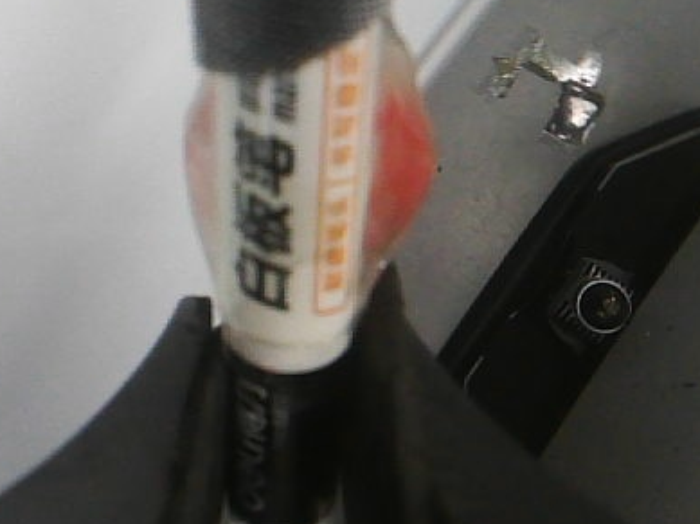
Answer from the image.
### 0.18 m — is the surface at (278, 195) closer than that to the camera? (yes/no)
yes

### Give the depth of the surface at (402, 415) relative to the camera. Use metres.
0.090 m

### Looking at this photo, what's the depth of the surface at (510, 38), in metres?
1.054 m

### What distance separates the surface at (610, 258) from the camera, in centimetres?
91.2 cm

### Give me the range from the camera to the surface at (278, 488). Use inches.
4.4 in

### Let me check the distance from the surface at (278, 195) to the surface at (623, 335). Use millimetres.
815 mm

